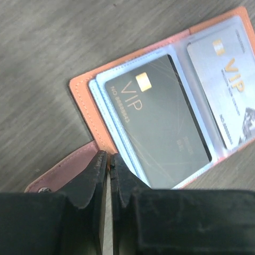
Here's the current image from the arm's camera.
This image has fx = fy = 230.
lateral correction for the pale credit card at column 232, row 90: right
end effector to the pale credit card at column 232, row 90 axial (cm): 5.3
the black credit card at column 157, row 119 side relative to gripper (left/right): right
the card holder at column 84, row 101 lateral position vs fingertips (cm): left by 1.5
